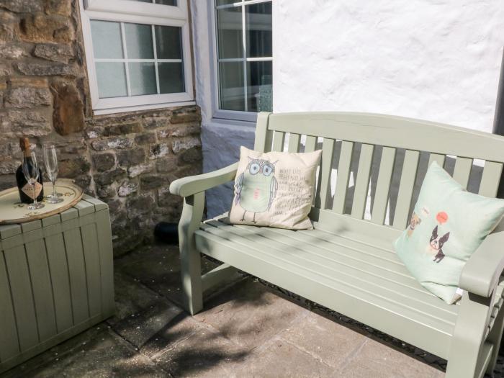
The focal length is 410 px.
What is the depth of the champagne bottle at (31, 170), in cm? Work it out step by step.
Opposite edges: (24, 136), (32, 203)
Physical span ≈ 34.0 cm
Apparent span = √((32 - 24)² + (203 - 136)²) = 67 px
Depth = focal length · physical span / apparent span = 410 · 34.0 / 67 = 208.1 cm
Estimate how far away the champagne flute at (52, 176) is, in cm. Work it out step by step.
Opposite edges: (48, 144), (55, 203)
Physical span ≈ 29.9 cm
Apparent span = √((55 - 48)² + (203 - 144)²) = 59 px
Depth = focal length · physical span / apparent span = 410 · 29.9 / 59 = 207.8 cm
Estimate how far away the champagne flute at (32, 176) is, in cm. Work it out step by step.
Opposite edges: (28, 149), (37, 209)
Physical span ≈ 30.0 cm
Apparent span = √((37 - 28)² + (209 - 149)²) = 61 px
Depth = focal length · physical span / apparent span = 410 · 30.0 / 61 = 201.6 cm
